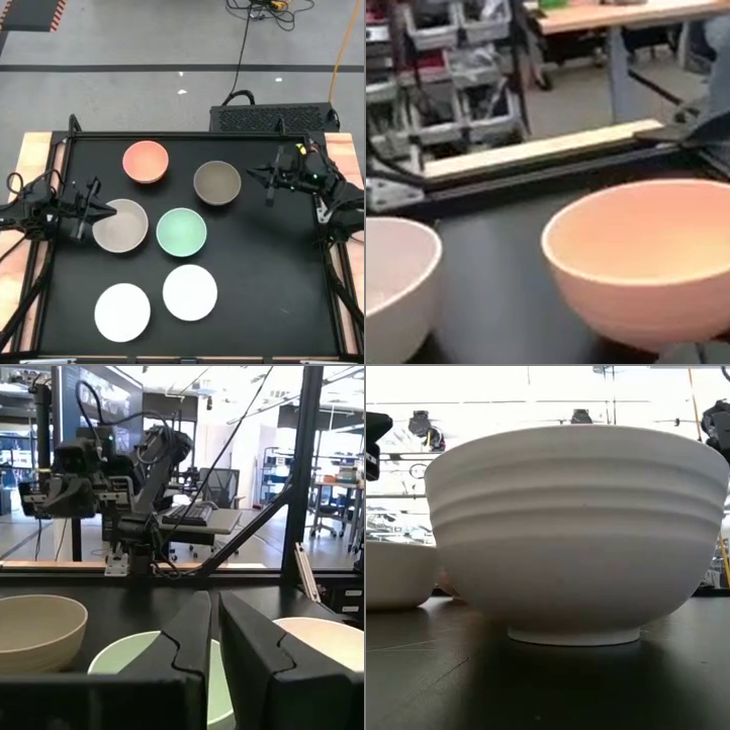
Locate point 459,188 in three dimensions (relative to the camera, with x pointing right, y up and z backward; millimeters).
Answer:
(-88, -8, -738)

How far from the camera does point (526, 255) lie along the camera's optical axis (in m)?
0.598

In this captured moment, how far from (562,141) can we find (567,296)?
1.532ft

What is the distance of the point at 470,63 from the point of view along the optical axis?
7.504 ft

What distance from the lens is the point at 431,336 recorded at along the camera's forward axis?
19.72 inches

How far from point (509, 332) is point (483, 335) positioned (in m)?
0.018

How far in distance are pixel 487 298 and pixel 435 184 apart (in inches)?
9.29

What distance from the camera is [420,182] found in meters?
0.722

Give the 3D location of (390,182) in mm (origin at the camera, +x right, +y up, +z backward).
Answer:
(-153, -2, -717)

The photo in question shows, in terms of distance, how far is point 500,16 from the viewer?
2.234 m

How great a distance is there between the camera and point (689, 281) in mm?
377

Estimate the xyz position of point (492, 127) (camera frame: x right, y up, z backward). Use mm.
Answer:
(-175, 172, -2362)

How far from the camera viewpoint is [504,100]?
7.666 feet

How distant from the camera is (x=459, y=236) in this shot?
65.7cm

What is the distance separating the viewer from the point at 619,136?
83.2cm
